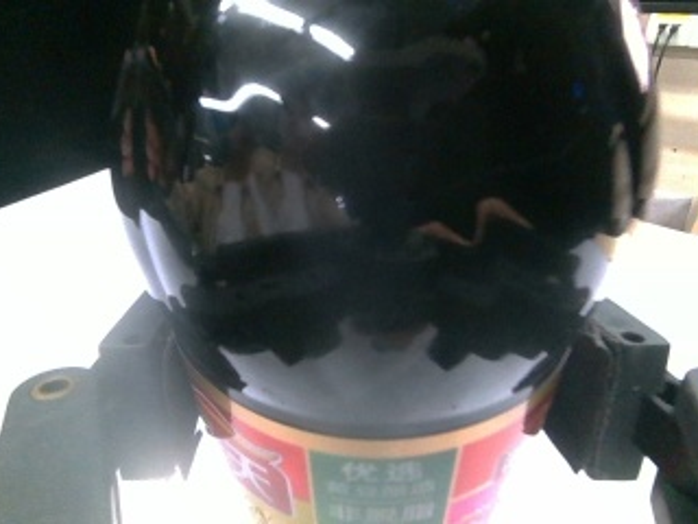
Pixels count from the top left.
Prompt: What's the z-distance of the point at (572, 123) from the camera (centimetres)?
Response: It's roughly 4.4cm from the lens.

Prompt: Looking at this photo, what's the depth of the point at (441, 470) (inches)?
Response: Its depth is about 2.5in.

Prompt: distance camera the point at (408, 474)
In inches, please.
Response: It's roughly 2.5in from the lens.

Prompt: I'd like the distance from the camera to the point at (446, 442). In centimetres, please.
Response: Estimated at 6.1cm.

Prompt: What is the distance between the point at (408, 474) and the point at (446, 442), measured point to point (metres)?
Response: About 0.007m apart.

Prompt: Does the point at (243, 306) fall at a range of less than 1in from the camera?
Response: No

